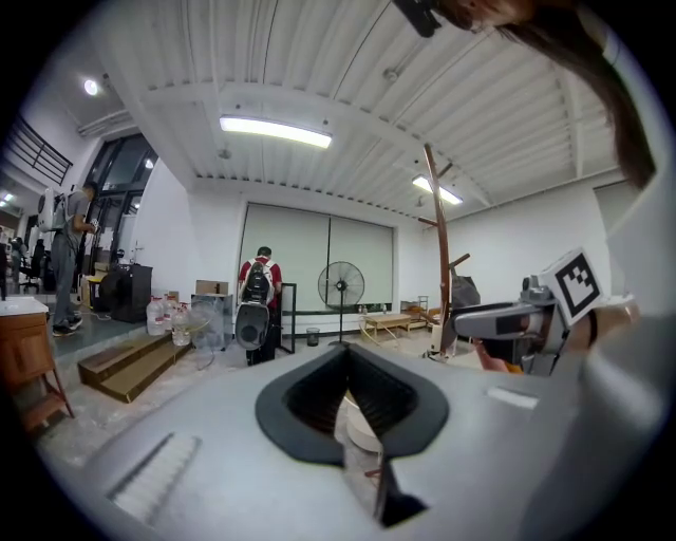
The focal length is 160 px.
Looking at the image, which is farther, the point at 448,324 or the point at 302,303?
the point at 302,303

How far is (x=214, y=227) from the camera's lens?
2.348m

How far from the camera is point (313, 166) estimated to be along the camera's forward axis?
2245mm

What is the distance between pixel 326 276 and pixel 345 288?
387mm

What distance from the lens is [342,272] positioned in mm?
2554

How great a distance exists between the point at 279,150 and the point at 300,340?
10.044 ft

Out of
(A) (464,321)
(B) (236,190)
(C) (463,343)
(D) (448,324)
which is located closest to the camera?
(A) (464,321)

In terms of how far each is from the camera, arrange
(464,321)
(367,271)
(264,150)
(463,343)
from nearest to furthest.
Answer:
(464,321), (264,150), (463,343), (367,271)

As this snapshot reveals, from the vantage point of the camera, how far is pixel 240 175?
2.346m

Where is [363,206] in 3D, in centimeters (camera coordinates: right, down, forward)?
(51.2, -137.9, 342.1)

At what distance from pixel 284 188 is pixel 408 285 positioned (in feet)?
11.602

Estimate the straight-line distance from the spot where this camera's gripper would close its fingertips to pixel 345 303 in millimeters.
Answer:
2500

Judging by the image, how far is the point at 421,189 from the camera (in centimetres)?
266.0

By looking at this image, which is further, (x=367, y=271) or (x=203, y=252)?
(x=367, y=271)

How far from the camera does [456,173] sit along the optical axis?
1838mm

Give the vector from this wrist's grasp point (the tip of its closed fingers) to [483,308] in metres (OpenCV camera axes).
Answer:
(0.214, 0.010, 0.085)

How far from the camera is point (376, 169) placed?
226.4 cm

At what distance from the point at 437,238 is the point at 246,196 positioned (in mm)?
4443

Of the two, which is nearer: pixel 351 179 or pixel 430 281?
pixel 351 179

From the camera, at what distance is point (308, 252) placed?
3.132 meters

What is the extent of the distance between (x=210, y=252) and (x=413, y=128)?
351.0 centimetres

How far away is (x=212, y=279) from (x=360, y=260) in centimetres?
295.3

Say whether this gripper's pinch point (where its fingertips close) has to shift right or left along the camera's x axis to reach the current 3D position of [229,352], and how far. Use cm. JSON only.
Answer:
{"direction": "left", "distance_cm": 155.6}

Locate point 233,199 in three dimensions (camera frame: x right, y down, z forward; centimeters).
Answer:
(-200.2, -128.4, 250.3)

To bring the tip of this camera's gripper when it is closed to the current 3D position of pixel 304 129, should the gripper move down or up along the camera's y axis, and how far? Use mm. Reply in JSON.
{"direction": "up", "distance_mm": 1405}

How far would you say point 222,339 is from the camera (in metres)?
1.797

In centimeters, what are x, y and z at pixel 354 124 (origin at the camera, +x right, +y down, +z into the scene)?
(13.8, -150.1, 131.8)
